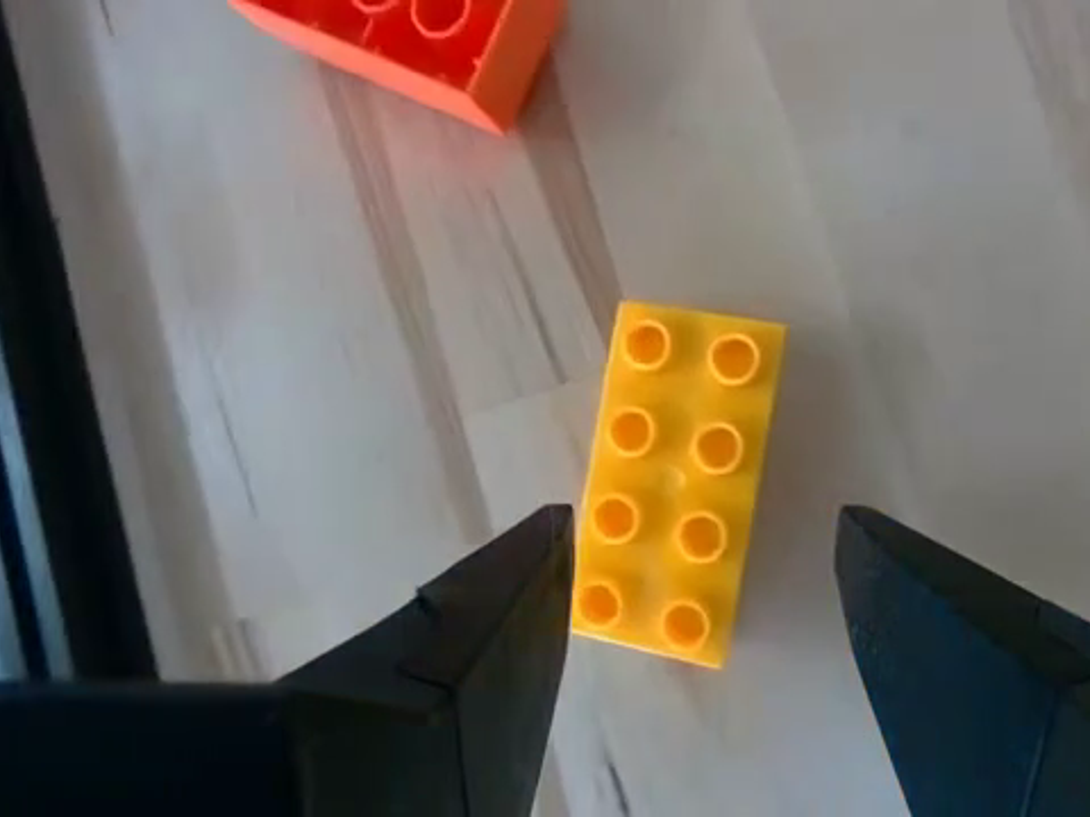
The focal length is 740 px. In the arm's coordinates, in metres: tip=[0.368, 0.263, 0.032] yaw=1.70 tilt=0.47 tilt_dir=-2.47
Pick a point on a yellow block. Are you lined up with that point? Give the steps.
Yellow block: at (680, 482)
Where the gripper would land: (741, 526)
Gap right in the picture ≈ -0.011 m
Gap up in the picture ≈ 0.007 m
Picture right, in the arm's axes = (cos(yaw), sin(yaw)) = (cos(1.70), sin(1.70)) = (-0.129, 0.992)
Picture up, in the arm's axes = (-sin(yaw), cos(yaw)) = (-0.992, -0.129)
Move = gap right * picture right + gap up * picture up = -0.011 * (-0.129, 0.992) + 0.007 * (-0.992, -0.129) = (-0.006, -0.012) m
New position = tip + move = (0.368, 0.263) + (-0.006, -0.012) = (0.362, 0.251) m
Distance to move = sqrt((-0.006)^2 + (-0.012)^2) = 0.013 m
Lined up (within 0.02 m)? 0.013 < 0.02, so yes
